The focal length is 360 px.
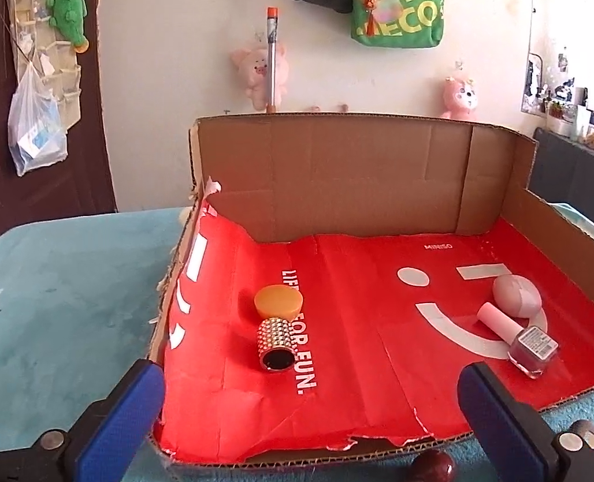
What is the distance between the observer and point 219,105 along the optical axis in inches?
49.64

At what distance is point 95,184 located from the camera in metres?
1.25

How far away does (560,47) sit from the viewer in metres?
1.08

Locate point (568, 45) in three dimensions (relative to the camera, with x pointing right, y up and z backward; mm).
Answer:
(1201, 909, -1071)

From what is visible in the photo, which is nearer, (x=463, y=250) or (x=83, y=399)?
(x=83, y=399)

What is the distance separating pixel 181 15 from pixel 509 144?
1226 mm

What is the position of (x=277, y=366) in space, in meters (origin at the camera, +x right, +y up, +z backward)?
(-0.014, -0.083, -0.226)

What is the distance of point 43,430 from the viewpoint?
0.555 ft

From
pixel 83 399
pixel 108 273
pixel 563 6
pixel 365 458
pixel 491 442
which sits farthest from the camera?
pixel 563 6

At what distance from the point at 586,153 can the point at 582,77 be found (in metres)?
0.54

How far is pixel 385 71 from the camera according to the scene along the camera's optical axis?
1.20 metres

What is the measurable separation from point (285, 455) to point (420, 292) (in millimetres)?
200

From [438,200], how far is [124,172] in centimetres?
136.7

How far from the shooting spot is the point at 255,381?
0.712 ft

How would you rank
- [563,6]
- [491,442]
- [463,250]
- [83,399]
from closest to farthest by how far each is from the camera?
1. [491,442]
2. [83,399]
3. [463,250]
4. [563,6]

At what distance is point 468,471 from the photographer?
15.8 centimetres

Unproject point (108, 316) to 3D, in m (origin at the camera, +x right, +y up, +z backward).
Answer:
(-0.166, -0.063, -0.277)

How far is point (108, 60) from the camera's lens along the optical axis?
44.90 inches

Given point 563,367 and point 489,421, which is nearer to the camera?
point 489,421

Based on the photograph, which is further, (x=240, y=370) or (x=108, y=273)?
(x=108, y=273)

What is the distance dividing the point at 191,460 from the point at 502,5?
64.30 inches

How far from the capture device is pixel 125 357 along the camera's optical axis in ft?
0.78

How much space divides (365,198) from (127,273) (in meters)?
0.26
